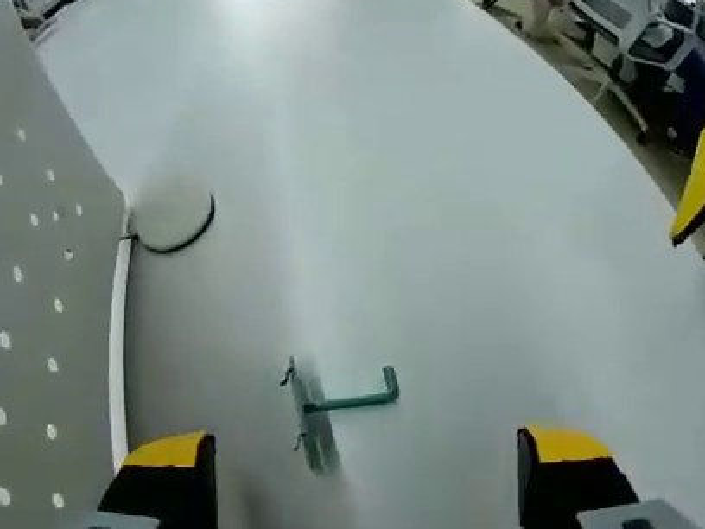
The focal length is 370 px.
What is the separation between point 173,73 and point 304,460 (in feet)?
1.15

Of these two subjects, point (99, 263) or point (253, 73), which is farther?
point (253, 73)

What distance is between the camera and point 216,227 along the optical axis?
0.628ft

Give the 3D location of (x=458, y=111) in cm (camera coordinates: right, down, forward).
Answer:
(7.4, -10.7, 23.3)

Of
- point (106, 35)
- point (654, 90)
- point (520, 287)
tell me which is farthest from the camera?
point (654, 90)

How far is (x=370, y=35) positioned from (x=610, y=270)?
28.9 centimetres

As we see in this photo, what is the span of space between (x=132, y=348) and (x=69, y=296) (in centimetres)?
4.6

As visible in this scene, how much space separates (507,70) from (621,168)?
0.432 feet

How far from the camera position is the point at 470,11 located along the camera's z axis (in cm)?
34.0

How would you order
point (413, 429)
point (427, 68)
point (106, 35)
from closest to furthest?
point (413, 429), point (427, 68), point (106, 35)

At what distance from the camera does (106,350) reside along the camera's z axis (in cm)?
14.3

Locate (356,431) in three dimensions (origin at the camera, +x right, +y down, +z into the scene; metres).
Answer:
(0.001, 0.067, 0.137)

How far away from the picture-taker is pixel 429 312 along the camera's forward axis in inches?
6.34

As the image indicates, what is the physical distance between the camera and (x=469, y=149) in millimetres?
213

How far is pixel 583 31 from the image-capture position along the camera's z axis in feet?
5.33

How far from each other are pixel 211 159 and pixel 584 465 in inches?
9.67

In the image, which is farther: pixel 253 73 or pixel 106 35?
pixel 106 35

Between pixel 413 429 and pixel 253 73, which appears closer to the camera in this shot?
pixel 413 429

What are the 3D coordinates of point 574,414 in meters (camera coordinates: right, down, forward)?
(0.098, 0.067, 0.131)

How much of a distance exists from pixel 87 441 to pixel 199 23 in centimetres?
46.6

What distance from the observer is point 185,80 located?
11.11 inches

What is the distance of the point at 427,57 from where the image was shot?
274mm

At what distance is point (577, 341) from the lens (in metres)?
0.15
